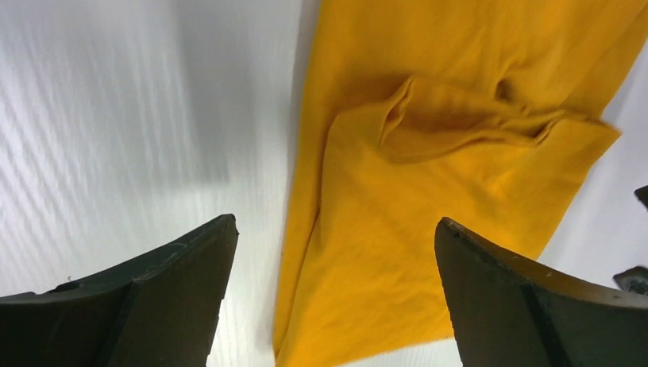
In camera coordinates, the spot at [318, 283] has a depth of 0.198 m.
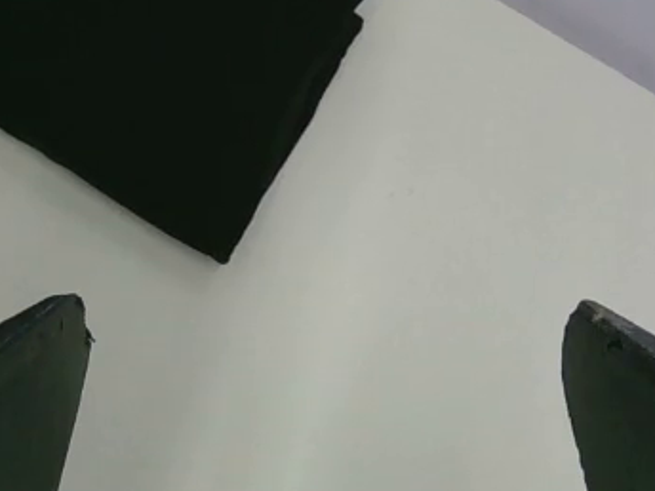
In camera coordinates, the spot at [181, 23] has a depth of 0.466 m.
